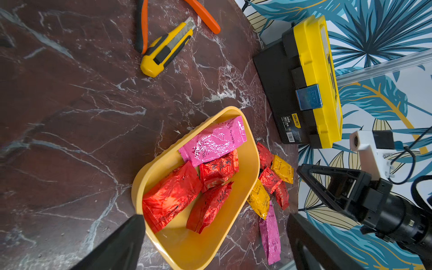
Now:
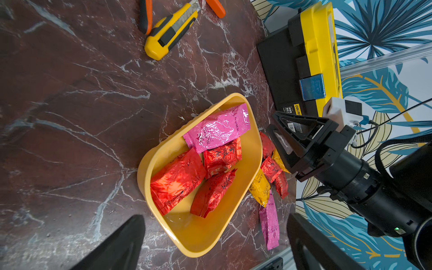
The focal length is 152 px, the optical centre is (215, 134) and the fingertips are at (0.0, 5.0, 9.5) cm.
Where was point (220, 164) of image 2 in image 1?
[216, 177]
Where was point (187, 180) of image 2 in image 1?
[182, 195]
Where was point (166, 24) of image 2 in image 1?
[162, 43]
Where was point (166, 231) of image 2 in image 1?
[158, 249]
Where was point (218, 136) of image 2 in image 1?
[213, 149]
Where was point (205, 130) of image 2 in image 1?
[201, 144]
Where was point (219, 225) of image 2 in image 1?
[215, 240]
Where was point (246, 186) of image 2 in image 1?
[243, 199]
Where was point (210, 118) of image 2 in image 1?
[205, 131]
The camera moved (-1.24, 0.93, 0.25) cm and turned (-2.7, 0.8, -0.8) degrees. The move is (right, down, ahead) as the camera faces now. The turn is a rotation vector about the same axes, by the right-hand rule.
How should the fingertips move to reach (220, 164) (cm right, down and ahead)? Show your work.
In image 1: (216, 177)
Lens distortion: small
With the camera's turn undone = (216, 177) rotated by (2.7, -0.8, 0.8) degrees = (213, 169)
Disparity in x = 213 - 220 = -7 px, too small to triangulate
Depth by eye: about 30.3 cm
Right of the camera: about 0.9 cm
Down from the camera: about 5.7 cm
Offset = (right, down, depth) - fingertips = (0.9, 5.7, 30.3) - (0.0, 5.0, 9.5) = (0.9, 0.7, 20.8) cm
Would the fingertips close on that exact spot? no
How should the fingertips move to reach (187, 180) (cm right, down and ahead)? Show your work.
In image 1: (182, 195)
Lens distortion: small
With the camera's turn undone = (182, 195) rotated by (2.7, -0.8, 0.8) degrees = (180, 187)
Disparity in x = 180 - 187 = -7 px, too small to triangulate
Depth by eye: about 23.7 cm
Right of the camera: about -4.3 cm
Down from the camera: about 6.7 cm
Offset = (right, down, depth) - fingertips = (-4.3, 6.7, 23.7) - (0.0, 5.0, 9.5) = (-4.3, 1.7, 14.2) cm
Would the fingertips close on that exact spot? no
